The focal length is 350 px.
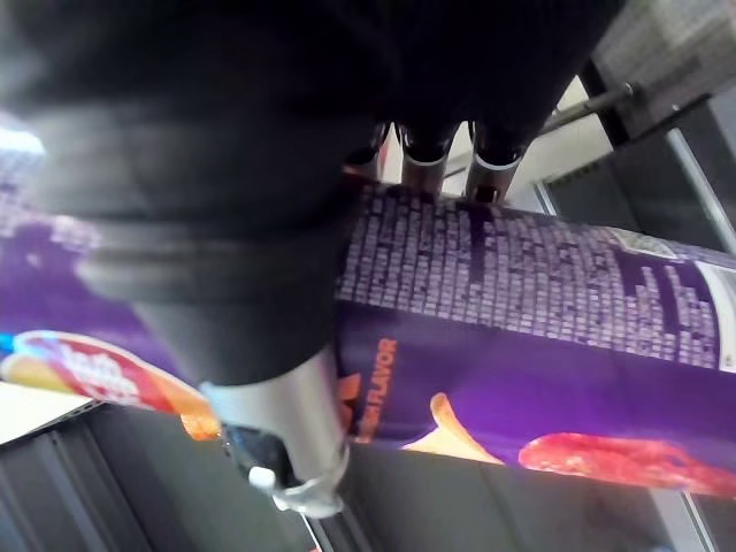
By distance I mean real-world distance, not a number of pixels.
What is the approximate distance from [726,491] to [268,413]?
0.416ft

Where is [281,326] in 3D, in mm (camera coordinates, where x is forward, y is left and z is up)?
(60, 13, -6)

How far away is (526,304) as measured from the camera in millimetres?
83

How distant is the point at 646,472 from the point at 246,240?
0.112 m

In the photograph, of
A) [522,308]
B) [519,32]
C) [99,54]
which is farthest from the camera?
[522,308]

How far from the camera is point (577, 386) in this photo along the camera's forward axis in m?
0.082

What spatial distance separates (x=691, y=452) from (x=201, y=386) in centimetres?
11.7

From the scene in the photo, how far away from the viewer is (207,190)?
0.046m

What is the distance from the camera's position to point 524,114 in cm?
7.6

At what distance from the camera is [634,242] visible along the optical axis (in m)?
0.097

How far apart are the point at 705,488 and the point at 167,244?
5.62 inches

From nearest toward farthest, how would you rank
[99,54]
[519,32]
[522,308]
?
[99,54] < [519,32] < [522,308]

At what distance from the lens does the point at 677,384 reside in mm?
82

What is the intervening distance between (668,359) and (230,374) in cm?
9.8

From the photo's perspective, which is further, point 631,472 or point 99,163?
point 631,472

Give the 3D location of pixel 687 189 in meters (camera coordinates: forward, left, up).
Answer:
(0.600, -0.573, 0.174)

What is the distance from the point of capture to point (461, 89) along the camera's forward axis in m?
0.067

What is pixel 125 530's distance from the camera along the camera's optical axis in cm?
59.5

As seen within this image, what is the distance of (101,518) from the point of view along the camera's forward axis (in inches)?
23.06

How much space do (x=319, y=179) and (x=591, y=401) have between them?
0.264ft

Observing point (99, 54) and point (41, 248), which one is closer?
point (99, 54)

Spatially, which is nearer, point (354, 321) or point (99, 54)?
point (99, 54)

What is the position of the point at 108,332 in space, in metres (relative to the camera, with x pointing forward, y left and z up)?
(0.081, 0.058, -0.010)
